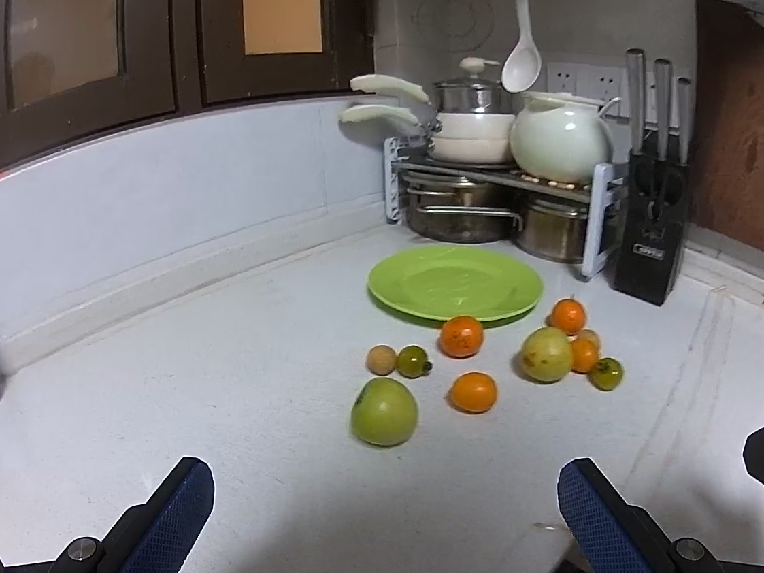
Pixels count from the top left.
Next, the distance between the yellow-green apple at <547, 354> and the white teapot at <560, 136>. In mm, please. 328 mm
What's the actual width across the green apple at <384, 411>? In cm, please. 4.8 cm
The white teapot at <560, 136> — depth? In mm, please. 476 mm
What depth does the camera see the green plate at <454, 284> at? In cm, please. 53.9 cm
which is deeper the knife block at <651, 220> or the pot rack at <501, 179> the pot rack
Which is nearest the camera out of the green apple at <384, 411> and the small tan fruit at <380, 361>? the green apple
